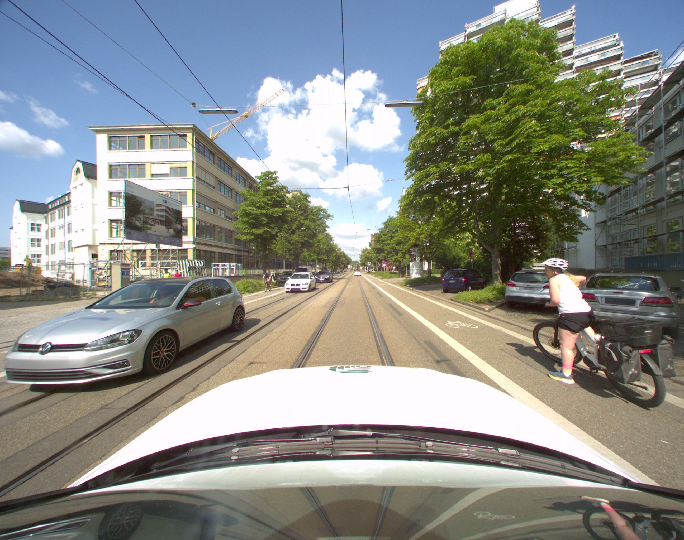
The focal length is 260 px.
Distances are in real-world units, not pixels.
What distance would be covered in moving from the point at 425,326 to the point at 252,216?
1924 centimetres

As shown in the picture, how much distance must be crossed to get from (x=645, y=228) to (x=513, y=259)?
8.55 meters

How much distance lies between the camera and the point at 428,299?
1296 cm

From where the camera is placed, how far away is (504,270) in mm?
21406

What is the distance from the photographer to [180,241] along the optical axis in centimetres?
1984

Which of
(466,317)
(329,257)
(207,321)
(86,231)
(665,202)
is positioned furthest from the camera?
(329,257)

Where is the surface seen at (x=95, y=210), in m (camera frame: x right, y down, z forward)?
(-42.39, -9.74, 43.26)

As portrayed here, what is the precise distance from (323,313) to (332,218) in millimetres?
29554

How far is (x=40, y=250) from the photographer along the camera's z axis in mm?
67151

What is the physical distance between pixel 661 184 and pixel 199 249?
45063mm

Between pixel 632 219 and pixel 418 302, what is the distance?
19.6m

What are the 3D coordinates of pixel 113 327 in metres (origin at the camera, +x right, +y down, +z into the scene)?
(-3.33, 0.84, 3.65)

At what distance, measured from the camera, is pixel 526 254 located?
18.5 meters

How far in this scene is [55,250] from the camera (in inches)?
2499

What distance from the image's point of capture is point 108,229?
35023 millimetres

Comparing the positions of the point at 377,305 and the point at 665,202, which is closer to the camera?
the point at 377,305

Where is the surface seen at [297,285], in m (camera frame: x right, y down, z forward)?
(-3.40, 1.20, 17.81)

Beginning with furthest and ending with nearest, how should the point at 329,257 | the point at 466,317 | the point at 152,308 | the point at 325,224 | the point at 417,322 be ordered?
the point at 329,257 → the point at 325,224 → the point at 466,317 → the point at 417,322 → the point at 152,308

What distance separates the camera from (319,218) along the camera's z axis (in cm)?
3735

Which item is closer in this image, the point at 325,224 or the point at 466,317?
the point at 466,317

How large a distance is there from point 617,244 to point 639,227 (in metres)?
7.52

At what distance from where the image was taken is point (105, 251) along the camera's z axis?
3498 centimetres

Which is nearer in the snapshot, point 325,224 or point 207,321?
point 207,321
